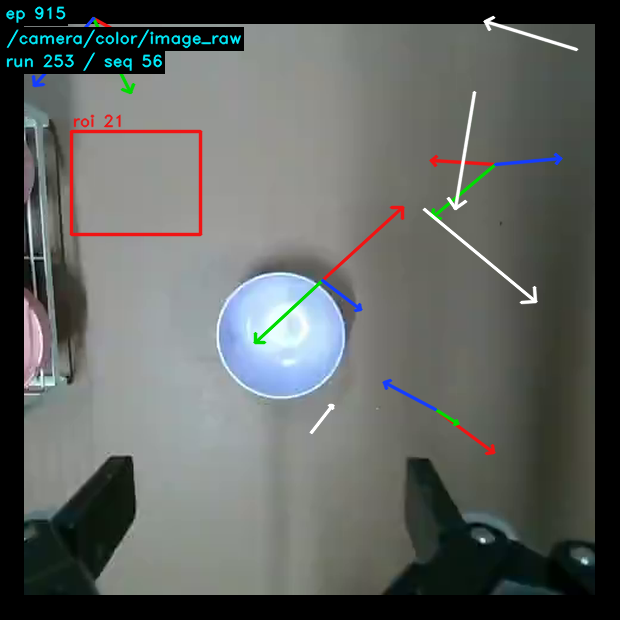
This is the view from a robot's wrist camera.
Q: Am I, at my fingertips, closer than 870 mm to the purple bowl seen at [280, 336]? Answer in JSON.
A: {"answer": true}
